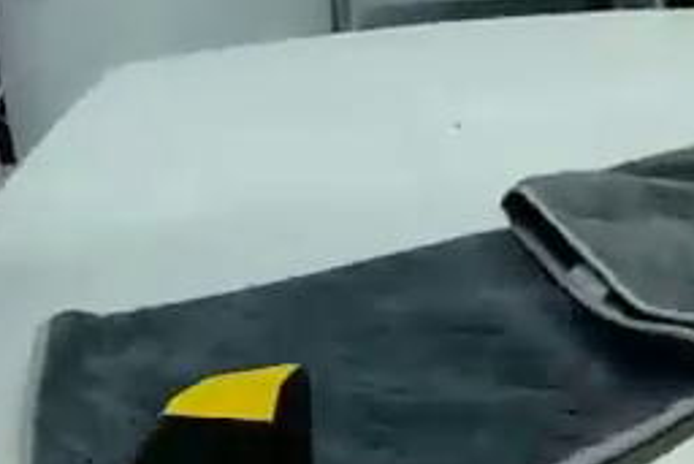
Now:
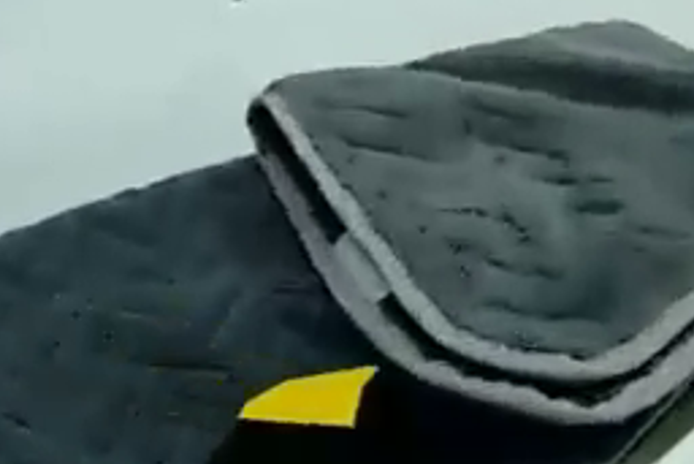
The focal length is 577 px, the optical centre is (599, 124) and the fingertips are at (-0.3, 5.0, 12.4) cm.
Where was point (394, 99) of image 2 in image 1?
[602, 190]
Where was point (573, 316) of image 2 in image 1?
out of view
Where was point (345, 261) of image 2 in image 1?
[580, 278]
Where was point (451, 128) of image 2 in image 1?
[639, 206]
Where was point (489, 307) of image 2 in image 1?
[665, 294]
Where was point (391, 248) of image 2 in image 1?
[610, 268]
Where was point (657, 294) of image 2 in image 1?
out of view
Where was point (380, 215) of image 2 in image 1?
[602, 252]
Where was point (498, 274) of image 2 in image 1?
[671, 280]
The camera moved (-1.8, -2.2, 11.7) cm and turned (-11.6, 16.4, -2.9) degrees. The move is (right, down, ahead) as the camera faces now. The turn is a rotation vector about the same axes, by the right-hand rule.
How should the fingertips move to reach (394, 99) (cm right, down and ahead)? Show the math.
In image 1: (602, 190)
Lens distortion: too large to triangulate
Depth ≈ 19.6 cm
Right of the camera ≈ -7.3 cm
Down from the camera ≈ -0.9 cm
From the fingertips = (right, down, depth) - fingertips = (-7.3, -0.9, 19.6) - (-0.3, 5.0, 12.4) = (-7.0, -5.9, 7.2) cm
Would closing now pinch that exact spot? no
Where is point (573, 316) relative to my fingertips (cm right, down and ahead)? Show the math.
In image 1: out of view, so can't triangulate
Depth ≈ 13.8 cm
Right of the camera ≈ -0.7 cm
Down from the camera ≈ 4.8 cm
From the fingertips = (right, down, depth) - fingertips = (-0.7, 4.8, 13.8) - (-0.3, 5.0, 12.4) = (-0.4, -0.2, 1.4) cm
Would closing now pinch that exact spot? maybe
